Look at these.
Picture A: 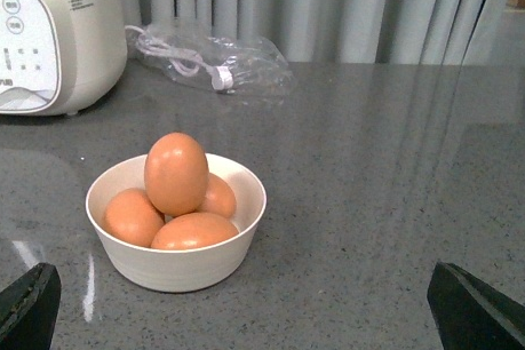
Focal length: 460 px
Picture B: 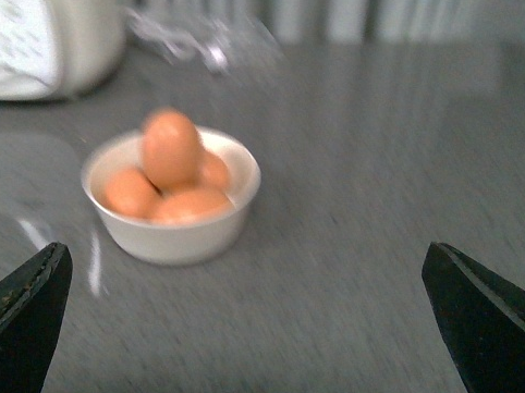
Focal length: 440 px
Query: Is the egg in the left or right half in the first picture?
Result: left
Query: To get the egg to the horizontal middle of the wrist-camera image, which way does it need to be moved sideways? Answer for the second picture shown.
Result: right
